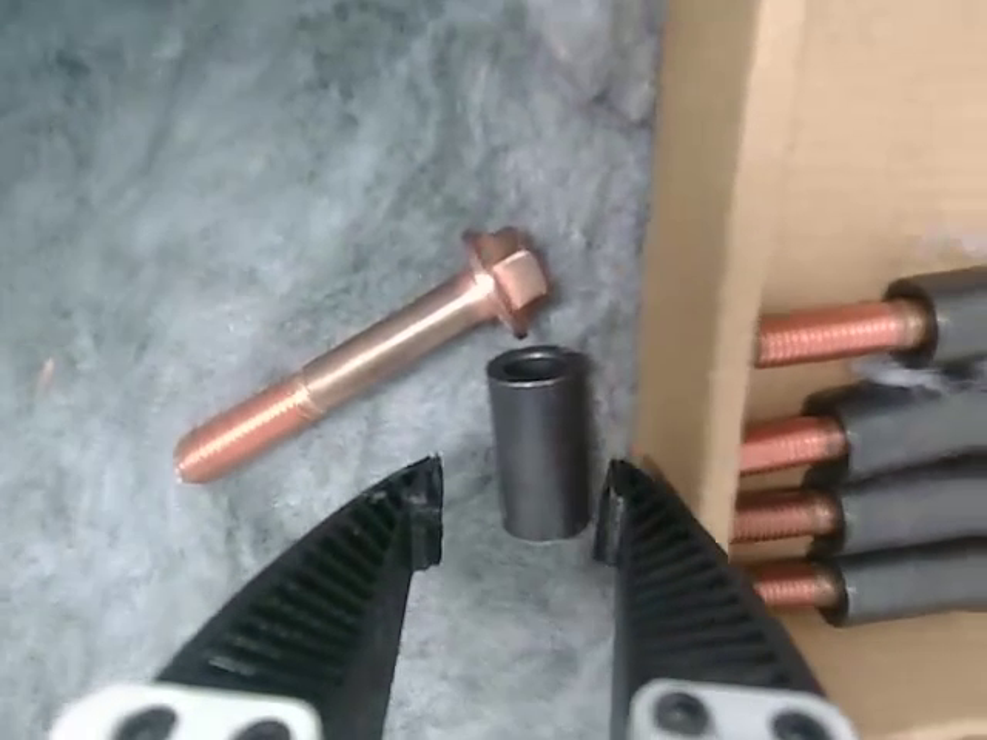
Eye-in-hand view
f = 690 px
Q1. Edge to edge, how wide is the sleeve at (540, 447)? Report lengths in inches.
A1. ~0.7 in

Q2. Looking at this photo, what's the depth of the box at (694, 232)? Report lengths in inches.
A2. ~4.0 in

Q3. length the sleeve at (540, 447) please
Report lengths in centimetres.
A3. ~3.6 cm

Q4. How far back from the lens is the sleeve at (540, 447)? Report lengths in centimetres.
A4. ~12.4 cm

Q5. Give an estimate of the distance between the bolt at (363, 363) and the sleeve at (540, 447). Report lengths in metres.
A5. ~0.035 m

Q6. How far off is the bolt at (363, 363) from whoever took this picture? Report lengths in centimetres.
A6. ~12.1 cm

